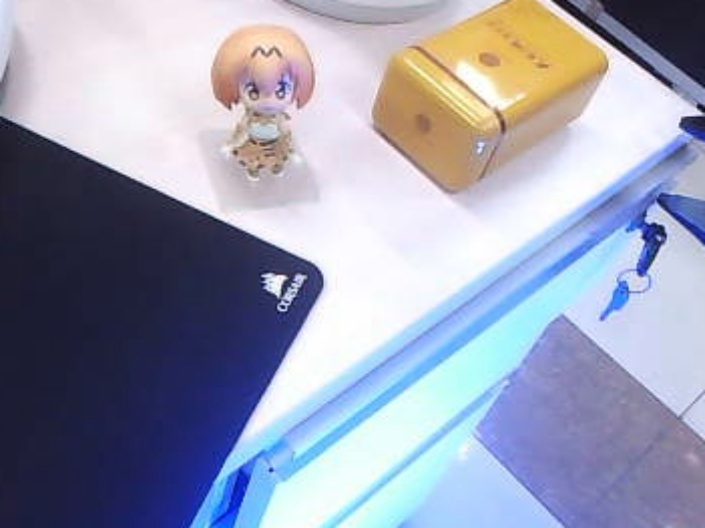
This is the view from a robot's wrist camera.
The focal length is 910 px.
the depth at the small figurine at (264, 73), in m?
0.474 m
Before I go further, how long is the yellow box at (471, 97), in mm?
144 mm
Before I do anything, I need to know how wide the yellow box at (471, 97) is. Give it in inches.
3.5 in
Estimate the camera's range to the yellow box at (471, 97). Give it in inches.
21.3 in
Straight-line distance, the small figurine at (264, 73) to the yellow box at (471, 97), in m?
0.136 m
